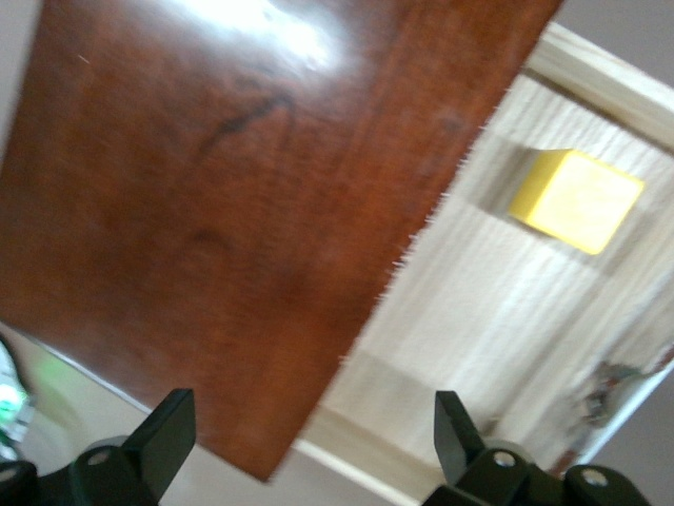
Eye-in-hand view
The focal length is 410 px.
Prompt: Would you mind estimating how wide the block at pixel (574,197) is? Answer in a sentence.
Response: It measures about 2.5 inches.

